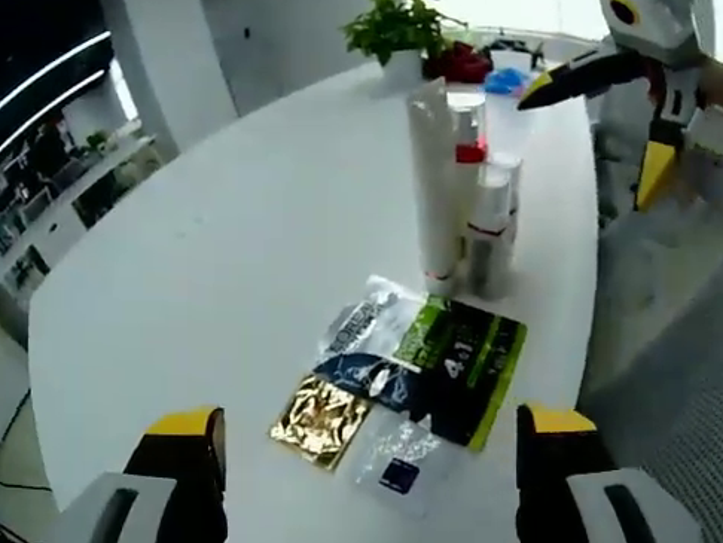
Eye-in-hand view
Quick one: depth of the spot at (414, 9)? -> Approximately 734 mm
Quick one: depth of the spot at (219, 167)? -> Approximately 694 mm
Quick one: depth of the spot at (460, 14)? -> Approximately 1573 mm
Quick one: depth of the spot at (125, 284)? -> Approximately 421 mm
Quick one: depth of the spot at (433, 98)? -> Approximately 173 mm
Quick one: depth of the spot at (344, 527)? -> Approximately 161 mm
